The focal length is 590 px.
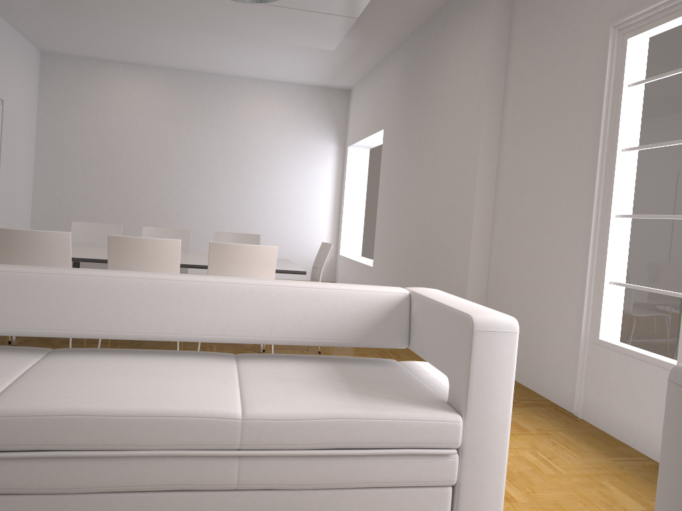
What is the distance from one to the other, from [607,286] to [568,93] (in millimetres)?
1418

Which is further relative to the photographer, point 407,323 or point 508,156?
point 508,156

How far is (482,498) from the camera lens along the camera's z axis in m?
2.05

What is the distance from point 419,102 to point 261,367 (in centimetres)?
503

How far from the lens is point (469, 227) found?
5196 mm

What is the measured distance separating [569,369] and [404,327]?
187 cm

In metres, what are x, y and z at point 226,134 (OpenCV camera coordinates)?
(-1.99, -1.90, 10.29)

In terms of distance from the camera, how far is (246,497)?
188cm

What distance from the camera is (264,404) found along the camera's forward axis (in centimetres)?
193

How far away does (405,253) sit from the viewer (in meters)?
6.90

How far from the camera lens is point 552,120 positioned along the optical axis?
4.34 metres

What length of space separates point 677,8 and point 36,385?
3540mm

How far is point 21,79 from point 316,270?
6337mm

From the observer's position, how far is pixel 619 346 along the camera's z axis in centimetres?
347

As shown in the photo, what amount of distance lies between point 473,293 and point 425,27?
333 cm

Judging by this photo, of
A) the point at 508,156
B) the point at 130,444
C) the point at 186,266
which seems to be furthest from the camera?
the point at 508,156

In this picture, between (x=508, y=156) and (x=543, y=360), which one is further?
(x=508, y=156)

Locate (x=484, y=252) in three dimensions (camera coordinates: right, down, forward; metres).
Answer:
(1.26, 0.08, 5.17)

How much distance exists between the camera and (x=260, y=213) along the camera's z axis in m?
10.5

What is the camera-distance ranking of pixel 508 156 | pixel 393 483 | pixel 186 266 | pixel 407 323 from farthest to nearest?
1. pixel 508 156
2. pixel 186 266
3. pixel 407 323
4. pixel 393 483

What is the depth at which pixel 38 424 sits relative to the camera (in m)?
1.73

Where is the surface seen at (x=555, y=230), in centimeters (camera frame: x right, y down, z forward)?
(153, -9, 420)

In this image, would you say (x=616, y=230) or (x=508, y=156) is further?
(x=508, y=156)
